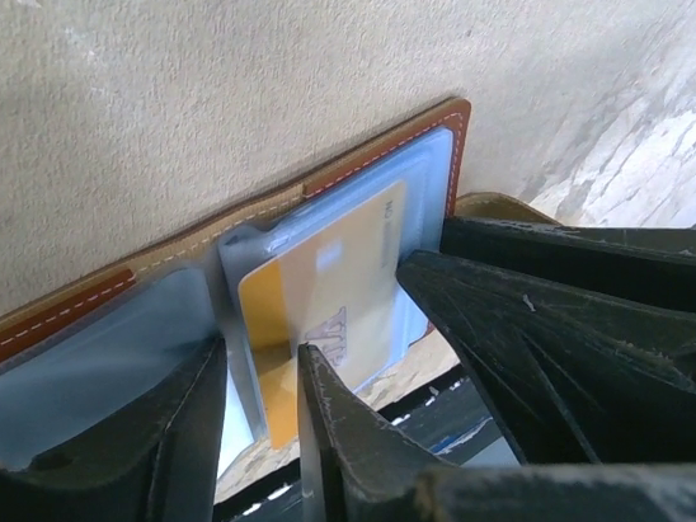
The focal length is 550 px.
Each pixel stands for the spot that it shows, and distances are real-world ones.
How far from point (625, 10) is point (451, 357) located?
0.162 metres

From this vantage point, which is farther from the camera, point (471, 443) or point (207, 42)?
point (471, 443)

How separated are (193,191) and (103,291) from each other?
0.028 m

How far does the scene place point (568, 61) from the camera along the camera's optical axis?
0.183m

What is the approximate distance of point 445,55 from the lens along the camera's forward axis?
5.58 inches

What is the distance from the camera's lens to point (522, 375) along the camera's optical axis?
0.495 ft

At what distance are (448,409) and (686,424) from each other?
0.193 metres

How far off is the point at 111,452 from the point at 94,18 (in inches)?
2.59

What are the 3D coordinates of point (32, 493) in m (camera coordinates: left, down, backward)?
(0.022, 0.016, -0.035)

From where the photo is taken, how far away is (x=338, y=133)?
13.3 cm

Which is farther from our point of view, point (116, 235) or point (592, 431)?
point (592, 431)

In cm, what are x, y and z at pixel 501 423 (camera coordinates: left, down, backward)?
(-4.2, 4.5, -15.7)

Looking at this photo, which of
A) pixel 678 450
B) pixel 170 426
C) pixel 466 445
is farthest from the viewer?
pixel 466 445

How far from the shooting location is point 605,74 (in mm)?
204

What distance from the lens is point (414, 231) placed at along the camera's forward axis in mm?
164

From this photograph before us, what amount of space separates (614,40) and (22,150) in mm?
189

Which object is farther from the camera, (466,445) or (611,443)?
(466,445)

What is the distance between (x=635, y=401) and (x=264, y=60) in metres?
0.110

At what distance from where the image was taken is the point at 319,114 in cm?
12.5

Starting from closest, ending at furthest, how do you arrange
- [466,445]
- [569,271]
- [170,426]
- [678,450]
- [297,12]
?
[170,426] → [297,12] → [678,450] → [569,271] → [466,445]

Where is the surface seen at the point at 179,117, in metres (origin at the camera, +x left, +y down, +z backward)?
(0.032, -0.028, -0.102)

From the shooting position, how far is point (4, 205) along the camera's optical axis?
0.088m

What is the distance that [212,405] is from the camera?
0.329 ft
